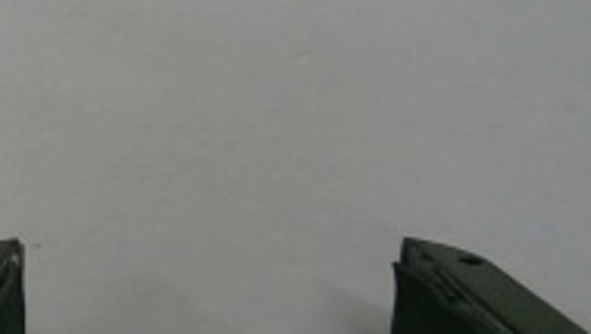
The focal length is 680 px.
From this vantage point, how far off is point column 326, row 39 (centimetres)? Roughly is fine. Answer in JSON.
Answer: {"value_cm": 15}
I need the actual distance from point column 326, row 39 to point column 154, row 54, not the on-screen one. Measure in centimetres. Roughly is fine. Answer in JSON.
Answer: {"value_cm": 4}
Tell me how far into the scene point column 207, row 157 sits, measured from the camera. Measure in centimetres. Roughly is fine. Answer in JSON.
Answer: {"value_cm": 13}
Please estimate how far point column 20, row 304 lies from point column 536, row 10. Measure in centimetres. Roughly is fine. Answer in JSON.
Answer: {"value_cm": 12}
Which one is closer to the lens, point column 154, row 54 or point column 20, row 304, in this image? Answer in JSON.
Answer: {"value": "point column 20, row 304"}
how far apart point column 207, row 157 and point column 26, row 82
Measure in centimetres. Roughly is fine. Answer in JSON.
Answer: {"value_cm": 4}
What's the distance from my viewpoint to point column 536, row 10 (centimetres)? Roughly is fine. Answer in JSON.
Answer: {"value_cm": 16}
